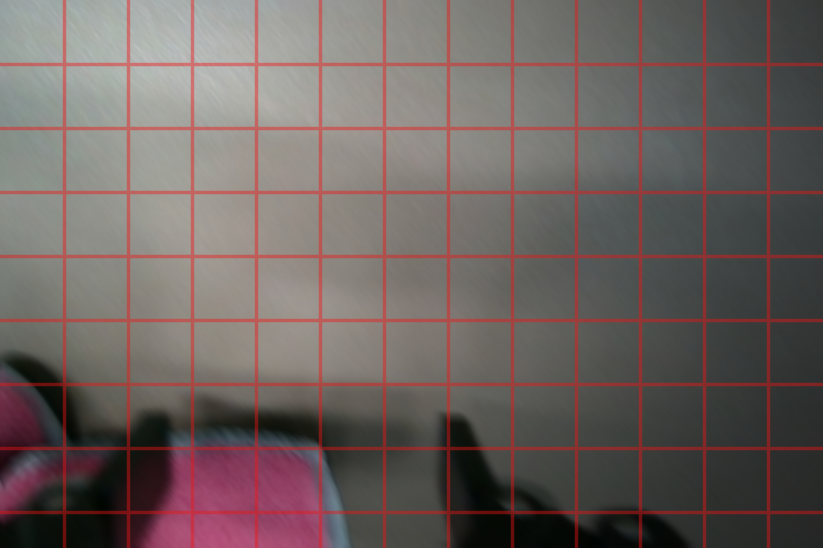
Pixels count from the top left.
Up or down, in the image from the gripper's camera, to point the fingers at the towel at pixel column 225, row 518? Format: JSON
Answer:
{"estimate": "down"}
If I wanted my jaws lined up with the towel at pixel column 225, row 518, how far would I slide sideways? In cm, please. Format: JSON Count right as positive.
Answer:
{"right_cm": -2.5}
